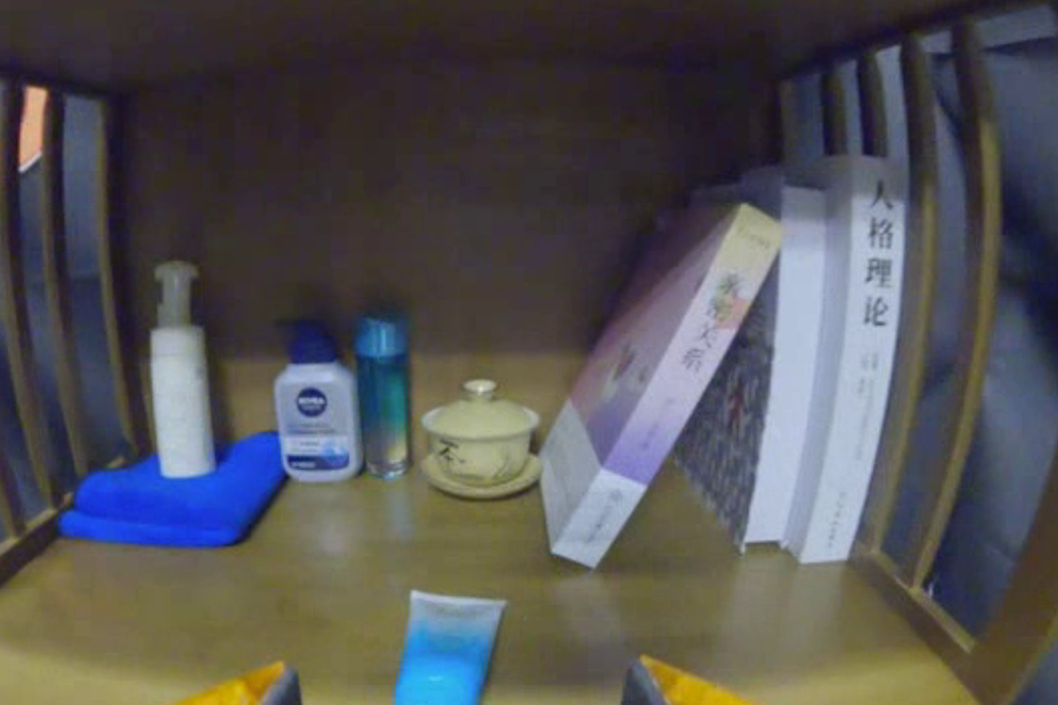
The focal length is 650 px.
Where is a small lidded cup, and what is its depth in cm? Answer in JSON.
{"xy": [480, 438], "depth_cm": 42.6}
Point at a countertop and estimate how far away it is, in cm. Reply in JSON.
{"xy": [139, 635], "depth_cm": 28.1}
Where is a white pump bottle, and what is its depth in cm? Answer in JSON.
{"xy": [179, 370], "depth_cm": 44.3}
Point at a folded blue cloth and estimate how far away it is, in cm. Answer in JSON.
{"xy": [179, 499], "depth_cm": 38.7}
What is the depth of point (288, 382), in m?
0.445
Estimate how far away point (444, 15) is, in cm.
31.5
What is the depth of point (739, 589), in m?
0.322
